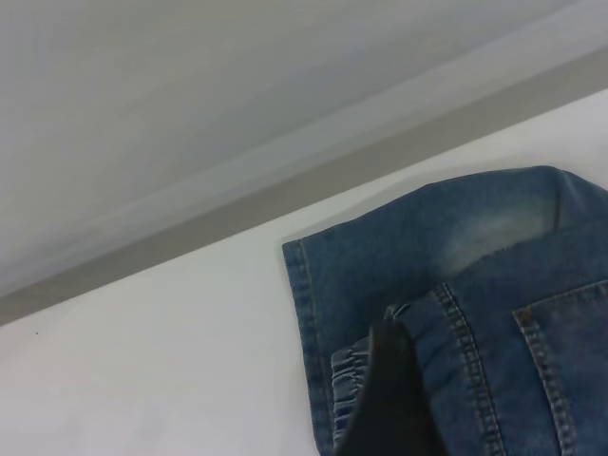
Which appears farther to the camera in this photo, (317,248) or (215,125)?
(317,248)

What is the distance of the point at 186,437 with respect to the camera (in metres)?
0.48

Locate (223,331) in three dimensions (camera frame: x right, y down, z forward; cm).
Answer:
(-7.3, 8.1, 48.9)

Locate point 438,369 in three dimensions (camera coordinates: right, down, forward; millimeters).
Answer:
(96, 102, 441)

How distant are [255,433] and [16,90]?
30.7 centimetres

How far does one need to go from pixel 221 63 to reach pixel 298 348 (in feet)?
0.79

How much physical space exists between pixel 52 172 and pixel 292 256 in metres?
0.19

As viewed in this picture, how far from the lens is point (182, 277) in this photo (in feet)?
1.65

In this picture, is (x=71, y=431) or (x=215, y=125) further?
(x=71, y=431)

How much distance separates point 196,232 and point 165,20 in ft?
0.81

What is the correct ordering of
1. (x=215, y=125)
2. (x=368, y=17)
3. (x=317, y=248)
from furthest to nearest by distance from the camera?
(x=317, y=248) > (x=215, y=125) > (x=368, y=17)

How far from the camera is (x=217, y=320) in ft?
1.61

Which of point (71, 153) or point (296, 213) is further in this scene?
point (296, 213)

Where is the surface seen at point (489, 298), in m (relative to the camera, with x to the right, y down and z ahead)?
(0.135, 0.049, 0.442)

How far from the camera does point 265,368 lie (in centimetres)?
47.8

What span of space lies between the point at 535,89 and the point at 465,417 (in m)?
0.27

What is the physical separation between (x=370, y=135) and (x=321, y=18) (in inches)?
7.20

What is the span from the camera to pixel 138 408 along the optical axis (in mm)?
492

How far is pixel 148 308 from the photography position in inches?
19.83

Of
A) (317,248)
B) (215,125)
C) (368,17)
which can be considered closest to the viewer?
(368,17)

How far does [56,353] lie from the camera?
0.51m

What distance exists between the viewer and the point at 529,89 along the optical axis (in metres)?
0.49

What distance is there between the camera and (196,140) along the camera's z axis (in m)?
0.42
